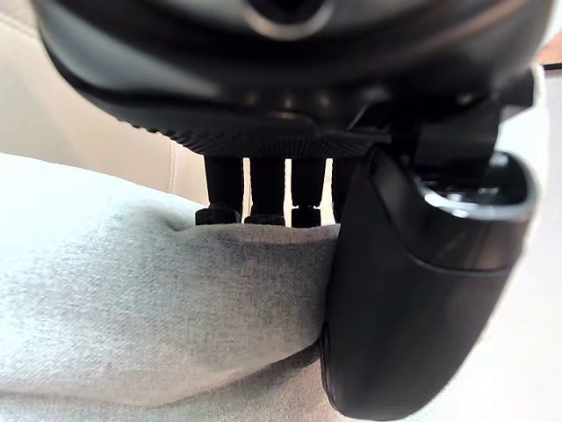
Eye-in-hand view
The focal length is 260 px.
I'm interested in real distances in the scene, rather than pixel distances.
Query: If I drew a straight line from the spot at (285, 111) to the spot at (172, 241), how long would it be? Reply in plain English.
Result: I'd say 4.4 centimeters.
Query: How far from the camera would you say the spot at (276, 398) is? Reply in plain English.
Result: That's 8.7 centimeters.
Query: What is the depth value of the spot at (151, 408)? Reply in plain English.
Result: The spot at (151, 408) sits about 7.2 centimeters away.
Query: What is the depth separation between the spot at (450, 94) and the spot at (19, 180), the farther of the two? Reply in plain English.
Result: The spot at (19, 180) is farther by 3.5 centimeters.
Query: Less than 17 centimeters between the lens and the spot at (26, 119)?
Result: No.
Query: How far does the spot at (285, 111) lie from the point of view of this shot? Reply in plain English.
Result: Its depth is about 5.1 centimeters.
